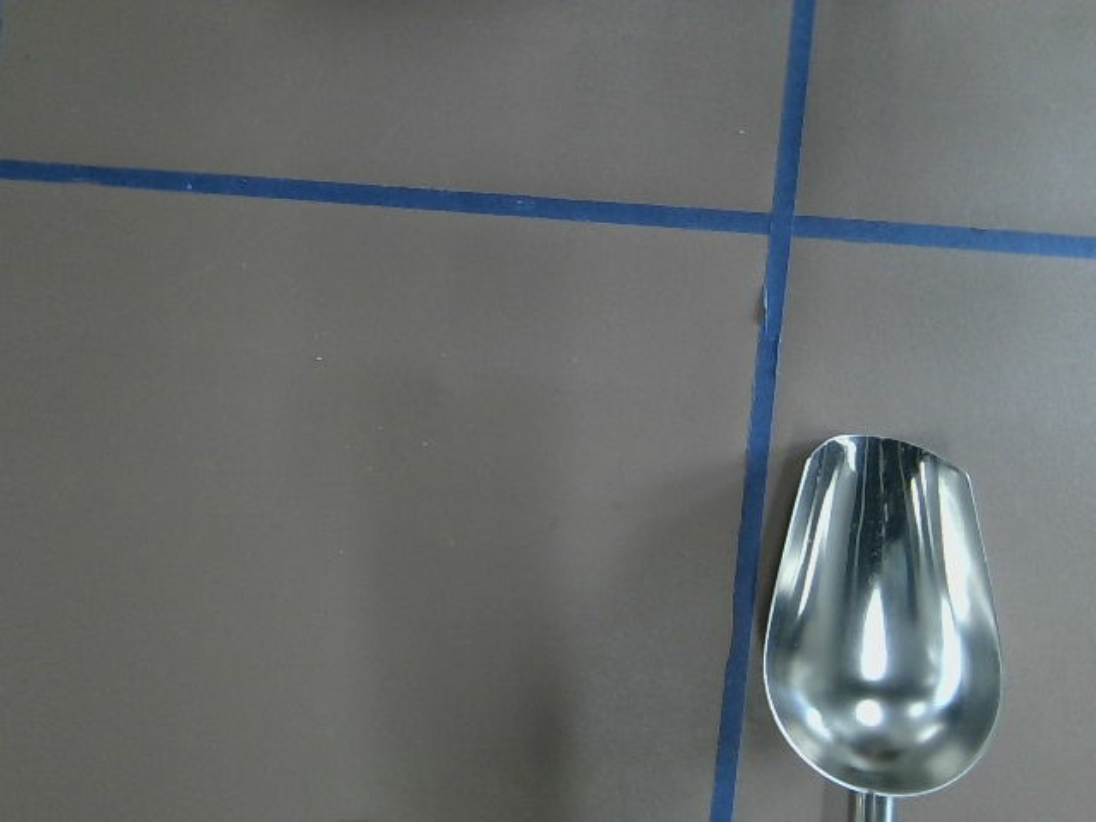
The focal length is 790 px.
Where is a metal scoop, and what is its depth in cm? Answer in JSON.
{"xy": [881, 641], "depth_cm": 34.4}
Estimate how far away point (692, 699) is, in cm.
37.3
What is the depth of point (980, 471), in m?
0.362
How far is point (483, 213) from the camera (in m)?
0.378
